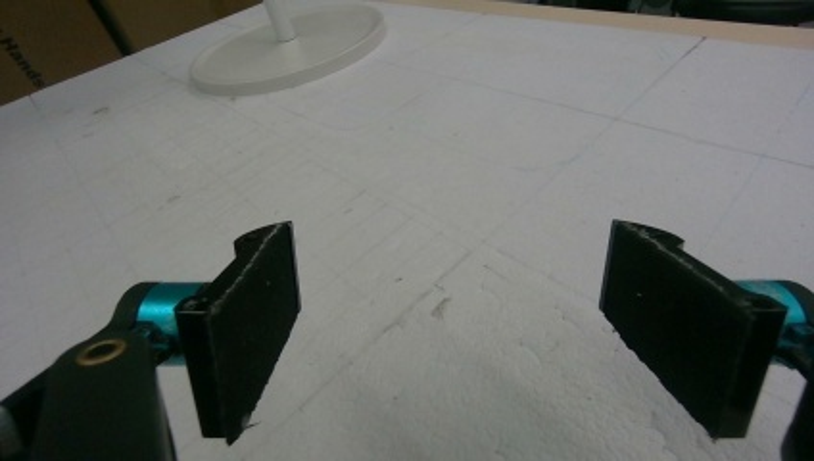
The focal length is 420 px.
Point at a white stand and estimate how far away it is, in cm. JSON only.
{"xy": [298, 48], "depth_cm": 41.4}
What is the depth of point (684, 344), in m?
0.076
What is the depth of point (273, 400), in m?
0.150
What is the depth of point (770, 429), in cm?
11.6
